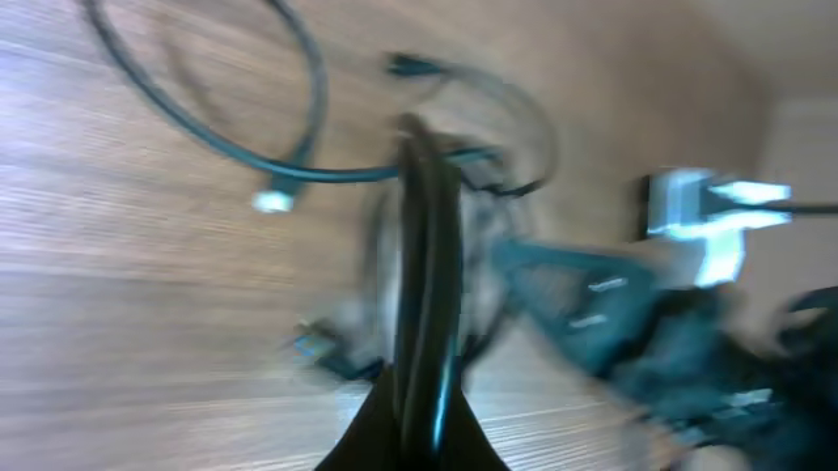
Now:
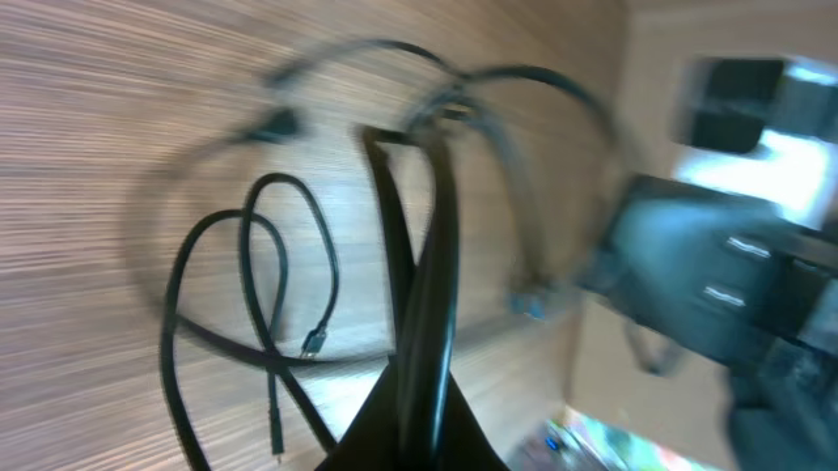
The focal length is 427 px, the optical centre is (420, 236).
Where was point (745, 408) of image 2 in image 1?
moved
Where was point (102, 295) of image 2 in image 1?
[211, 312]
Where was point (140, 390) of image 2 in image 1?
[222, 415]
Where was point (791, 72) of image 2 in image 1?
moved
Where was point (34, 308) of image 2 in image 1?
[153, 313]
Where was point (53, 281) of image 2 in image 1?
[173, 291]
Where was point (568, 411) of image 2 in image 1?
out of view
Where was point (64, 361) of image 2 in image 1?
[165, 370]
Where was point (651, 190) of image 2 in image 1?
moved
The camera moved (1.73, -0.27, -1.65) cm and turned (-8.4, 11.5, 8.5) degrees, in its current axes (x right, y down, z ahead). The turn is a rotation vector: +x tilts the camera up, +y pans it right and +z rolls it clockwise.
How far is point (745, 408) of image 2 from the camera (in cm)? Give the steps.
Same point in image 1: it moved, so can't triangulate
Depth ≈ 21.7 cm
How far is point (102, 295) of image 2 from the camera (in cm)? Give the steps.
Same point in image 1: (211, 312)
Lens distortion: small
With the camera's turn undone = (211, 312) rotated by (8.4, -11.5, -8.5) degrees = (109, 294)
Parallax in x = 109 - 102 = 7 px, too small to triangulate
Depth ≈ 25.7 cm
